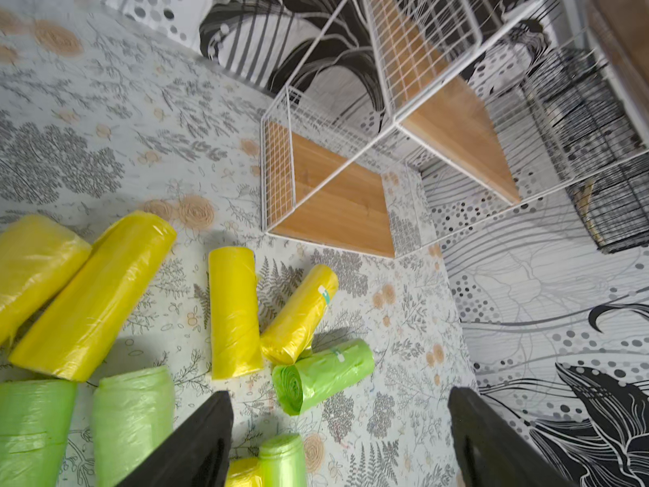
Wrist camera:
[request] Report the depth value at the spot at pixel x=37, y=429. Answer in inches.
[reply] Close to 7.5 in.
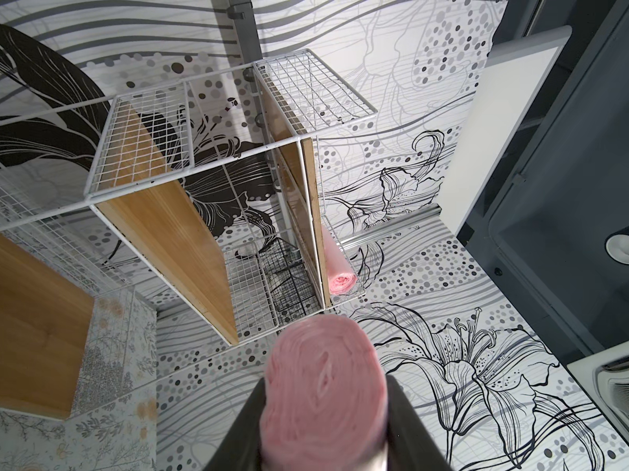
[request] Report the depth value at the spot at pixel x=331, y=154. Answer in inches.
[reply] Close to 24.4 in.
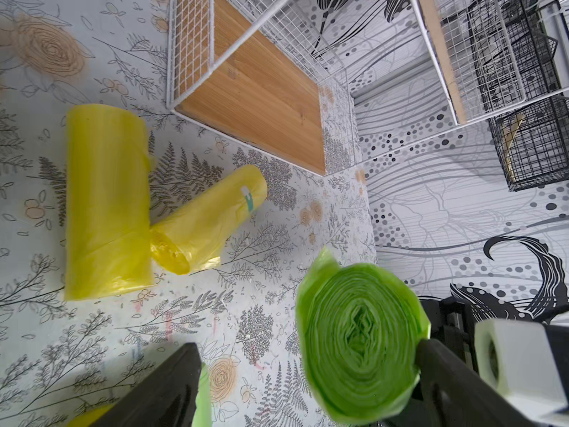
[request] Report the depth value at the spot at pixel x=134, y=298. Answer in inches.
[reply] Close to 8.7 in.
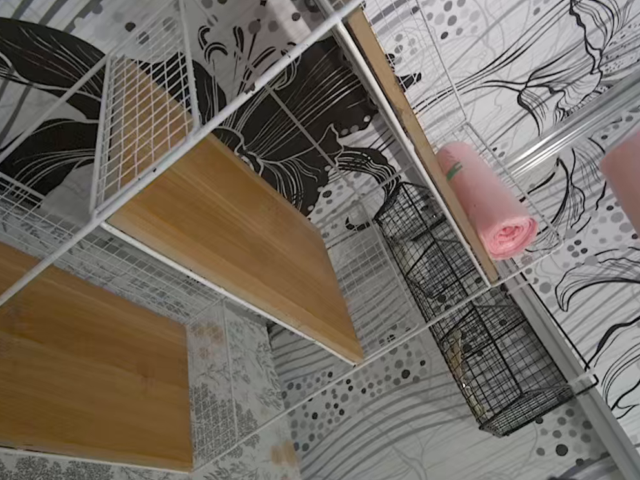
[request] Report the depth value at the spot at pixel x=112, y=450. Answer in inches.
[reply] Close to 17.5 in.
